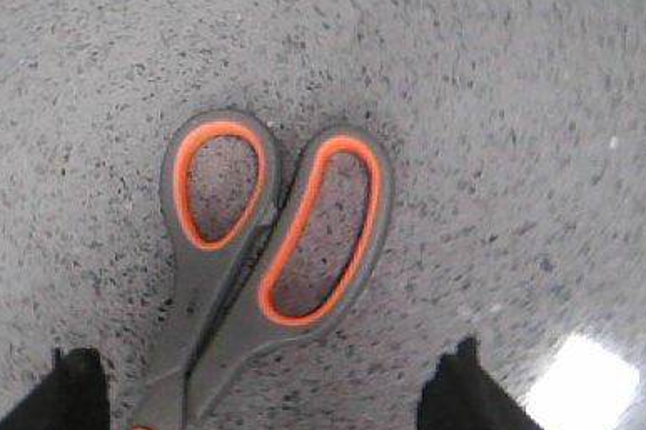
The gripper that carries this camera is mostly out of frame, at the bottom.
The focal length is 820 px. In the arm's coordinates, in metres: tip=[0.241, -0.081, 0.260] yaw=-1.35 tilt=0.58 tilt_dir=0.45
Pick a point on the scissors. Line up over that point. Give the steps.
Scissors: at (226, 319)
Where the gripper would land: (323, 377)
Gap right in the picture ≈ -0.031 m
Gap up in the picture ≈ 0.018 m
Picture right, in the arm's axes = (cos(yaw), sin(yaw)) = (cos(-1.35), sin(-1.35)) = (0.219, -0.976)
Picture up, in the arm's axes = (-sin(yaw), cos(yaw)) = (0.976, 0.219)
Move = gap right × picture right + gap up × picture up = -0.031 × (0.219, -0.976) + 0.018 × (0.976, 0.219) = (0.011, 0.034) m
Target = tip + move = (0.241, -0.081) + (0.011, 0.034) = (0.252, -0.047) m
Length of the move = √(0.011² + 0.034²) = 0.036 m
Lined up before moving (within 0.02 m)? 0.036 ≥ 0.02, so no
